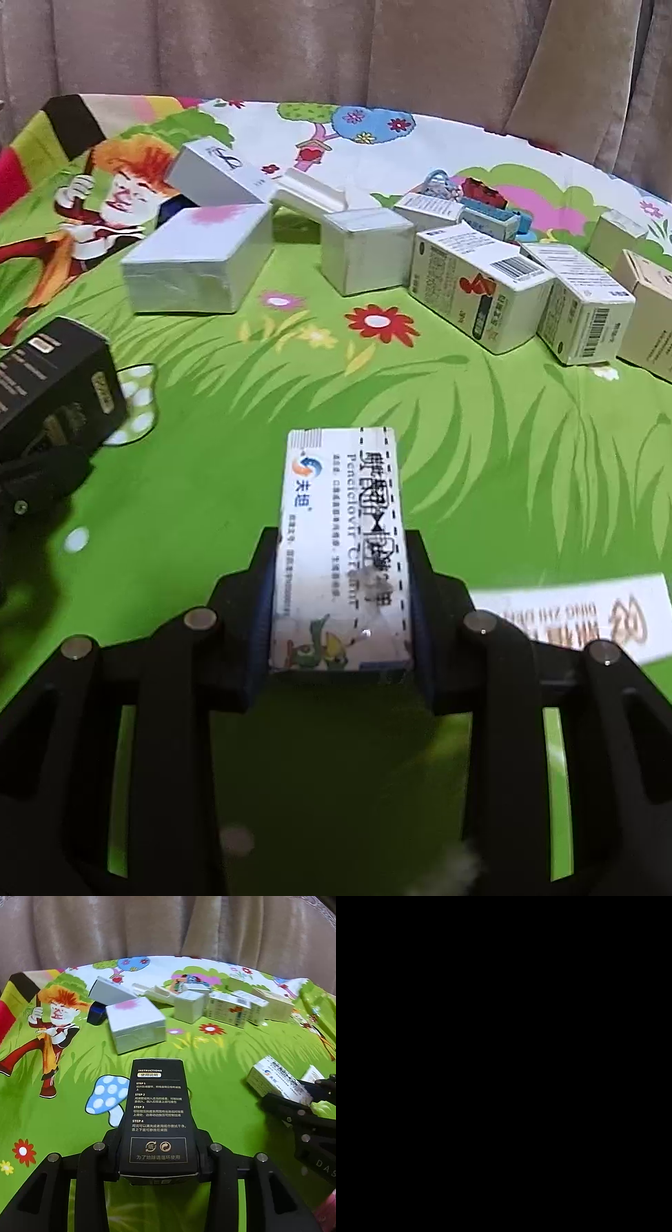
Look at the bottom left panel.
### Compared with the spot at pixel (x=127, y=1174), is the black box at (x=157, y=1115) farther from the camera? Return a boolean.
true

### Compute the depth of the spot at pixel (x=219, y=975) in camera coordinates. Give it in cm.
42.9

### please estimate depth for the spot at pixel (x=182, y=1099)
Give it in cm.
9.5

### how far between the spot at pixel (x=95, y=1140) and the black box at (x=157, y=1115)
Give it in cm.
7.1

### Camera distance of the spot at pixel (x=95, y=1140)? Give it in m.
0.113

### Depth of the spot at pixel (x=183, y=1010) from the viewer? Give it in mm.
237

